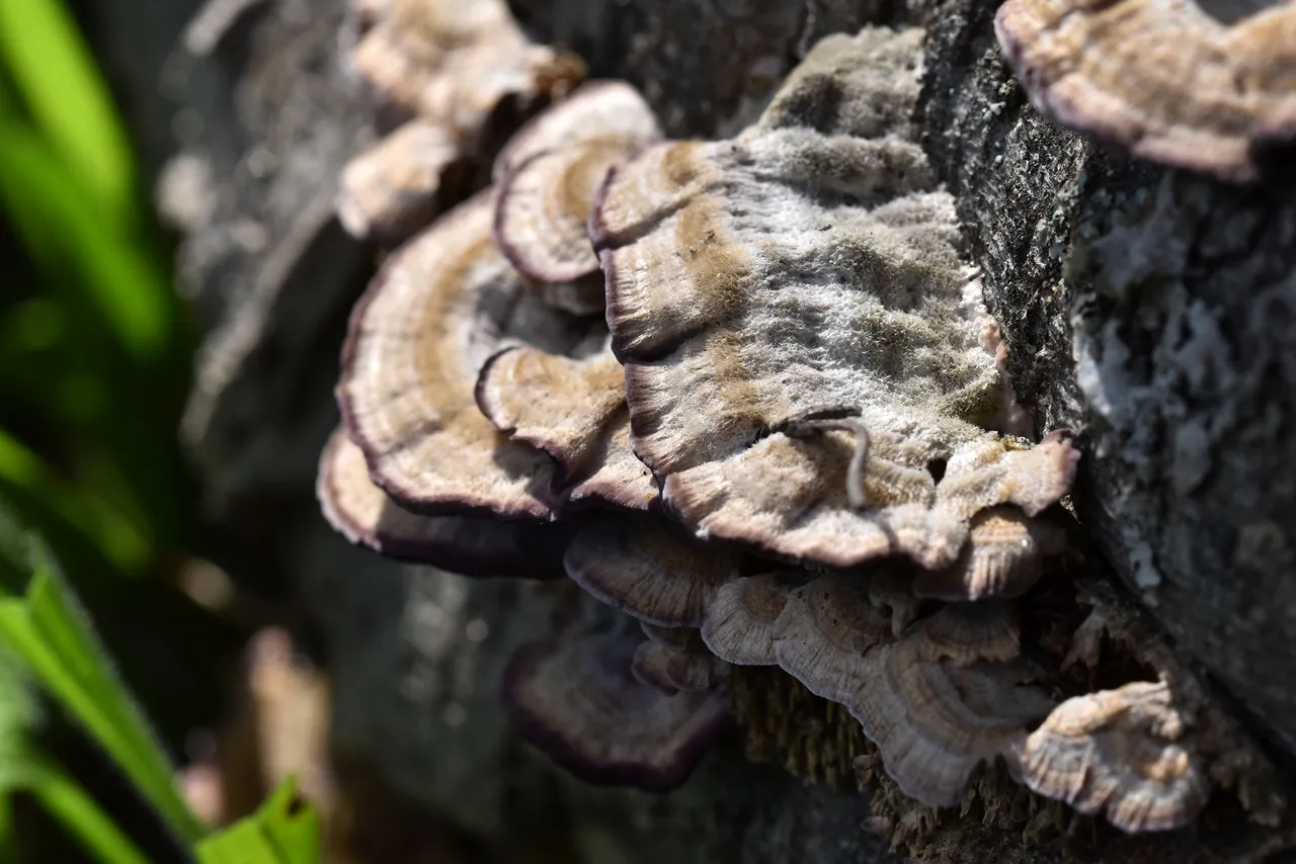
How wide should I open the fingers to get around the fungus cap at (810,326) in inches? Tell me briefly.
Approximately 1.3 inches.
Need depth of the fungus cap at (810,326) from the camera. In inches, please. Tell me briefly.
Roughly 4.7 inches from the viewpoint.
